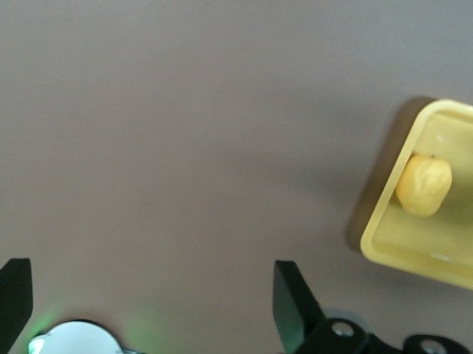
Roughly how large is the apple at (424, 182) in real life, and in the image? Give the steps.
True size ≈ 8.3 cm
Opposite edges: (410, 213), (437, 156)
Size in pixels = √((437 − 410)² + (213 − 156)²) = 63 px
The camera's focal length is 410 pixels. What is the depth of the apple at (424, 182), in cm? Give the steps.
Distance = focal length × true size ÷ size in pixels = 410 × 8.3 ÷ 63 = 54.0 cm
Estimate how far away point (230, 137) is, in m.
0.58
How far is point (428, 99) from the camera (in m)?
0.54
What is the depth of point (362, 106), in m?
0.55
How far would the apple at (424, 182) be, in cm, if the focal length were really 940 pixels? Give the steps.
Distance = focal length × true size ÷ size in pixels = 940 × 8.3 ÷ 63 = 123.8 cm
